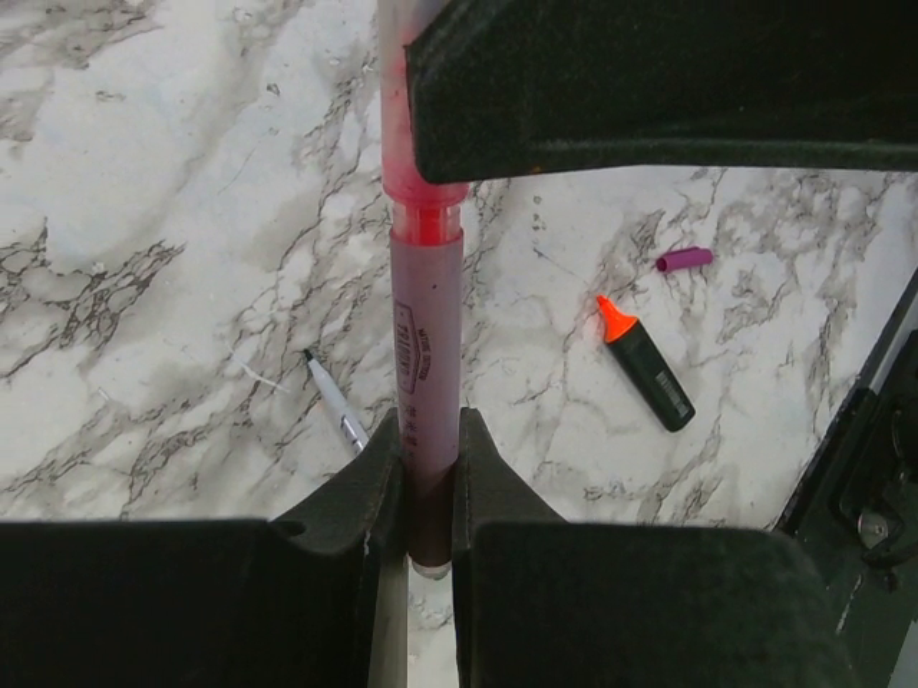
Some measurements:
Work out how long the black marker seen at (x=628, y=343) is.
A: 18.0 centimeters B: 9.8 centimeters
B: 9.8 centimeters
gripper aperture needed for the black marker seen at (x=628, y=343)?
2.4 centimeters
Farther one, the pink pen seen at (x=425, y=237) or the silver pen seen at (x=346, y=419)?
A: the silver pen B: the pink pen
A: the silver pen
